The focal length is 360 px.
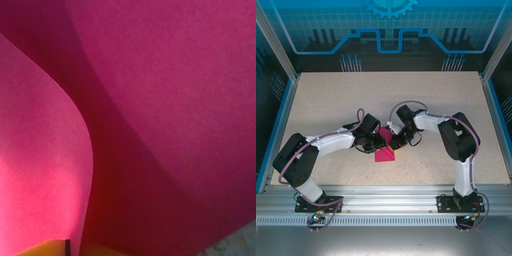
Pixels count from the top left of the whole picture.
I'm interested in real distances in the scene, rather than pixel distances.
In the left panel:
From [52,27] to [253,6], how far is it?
4.6 cm

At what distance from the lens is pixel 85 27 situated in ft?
0.274

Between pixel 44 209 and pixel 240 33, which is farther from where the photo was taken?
pixel 44 209

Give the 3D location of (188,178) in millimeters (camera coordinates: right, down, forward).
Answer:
(12, 11, 79)

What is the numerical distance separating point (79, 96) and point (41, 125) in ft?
0.047

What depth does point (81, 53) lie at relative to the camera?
8.5 centimetres

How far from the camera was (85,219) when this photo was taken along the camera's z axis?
0.303ft

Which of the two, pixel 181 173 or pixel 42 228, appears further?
pixel 42 228

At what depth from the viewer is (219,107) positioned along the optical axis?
7.4 centimetres

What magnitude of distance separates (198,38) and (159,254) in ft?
0.161

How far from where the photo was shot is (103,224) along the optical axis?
0.090 m

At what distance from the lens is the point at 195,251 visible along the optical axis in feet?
0.269

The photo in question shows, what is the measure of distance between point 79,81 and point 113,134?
1.5 centimetres

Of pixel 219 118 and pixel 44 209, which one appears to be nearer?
pixel 219 118

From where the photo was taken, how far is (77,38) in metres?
0.085

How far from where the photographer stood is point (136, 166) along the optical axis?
0.084 meters

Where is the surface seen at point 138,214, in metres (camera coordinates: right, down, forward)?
(0.002, 0.020, 0.086)
